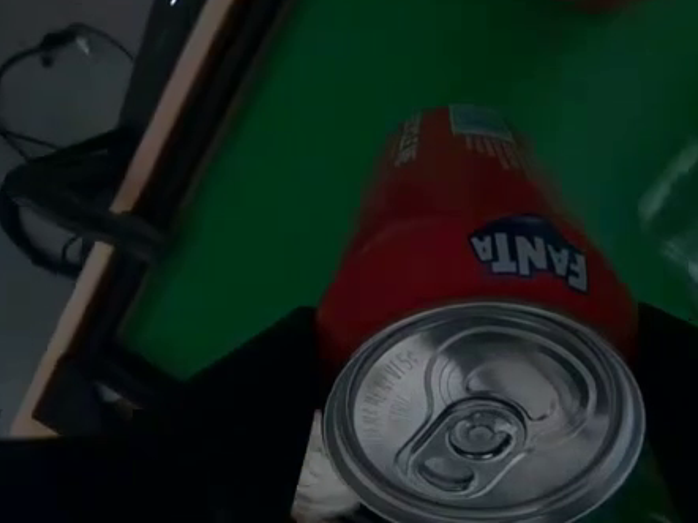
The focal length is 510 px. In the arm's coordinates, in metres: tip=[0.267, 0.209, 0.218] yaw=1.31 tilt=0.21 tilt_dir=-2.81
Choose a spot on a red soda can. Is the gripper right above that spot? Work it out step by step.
Red soda can: pixel (477, 368)
Going straight down, the gripper lands at: (461, 332)
Error right in the image: about 0.003 m
Error up in the image: about 0.003 m
Image right, in the arm's axes = (cos(yaw), sin(yaw)) = (cos(1.31), sin(1.31)) = (0.258, 0.966)
Image up, in the arm's axes = (-sin(yaw), cos(yaw)) = (-0.966, 0.258)
Move = error right * image right + error up * image up = 0.003 * (0.258, 0.966) + 0.003 * (-0.966, 0.258) = (-0.002, 0.004) m
Goal = tip + move = (0.267, 0.209) + (-0.002, 0.004) = (0.265, 0.213) m
Length of the move = sqrt((-0.002)^2 + 0.004^2) = 0.004 m
Lined up (within 0.02 m)? 0.004 < 0.02, so yes
